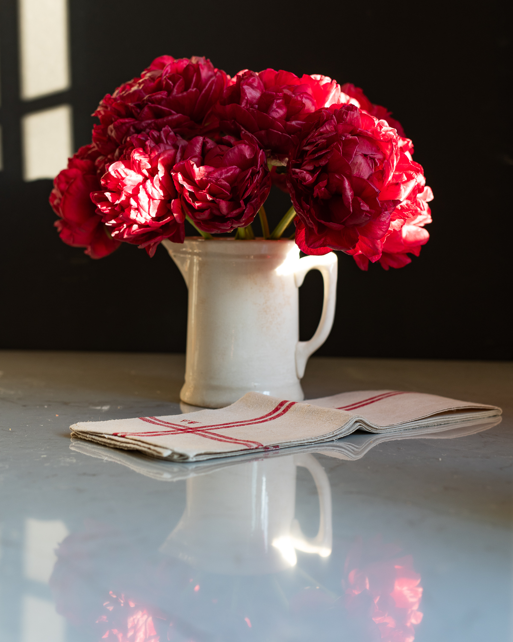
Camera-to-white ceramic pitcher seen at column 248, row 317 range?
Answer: 110.7 centimetres
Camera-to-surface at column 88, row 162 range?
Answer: 112.1 centimetres
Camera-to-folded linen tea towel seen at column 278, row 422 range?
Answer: 99.8 centimetres
